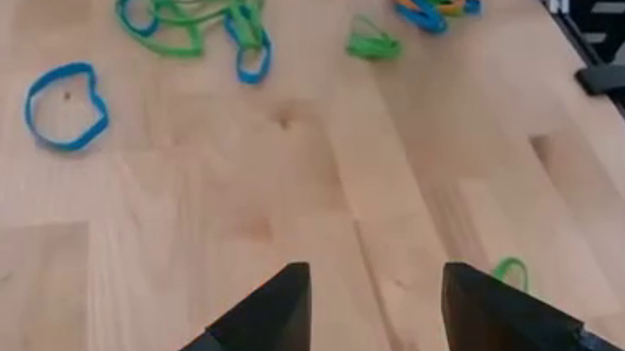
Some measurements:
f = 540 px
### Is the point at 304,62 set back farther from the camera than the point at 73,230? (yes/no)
Yes.

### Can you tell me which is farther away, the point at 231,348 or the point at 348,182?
The point at 348,182.

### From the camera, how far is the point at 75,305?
About 251 millimetres.

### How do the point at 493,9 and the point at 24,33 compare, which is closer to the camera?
The point at 24,33.

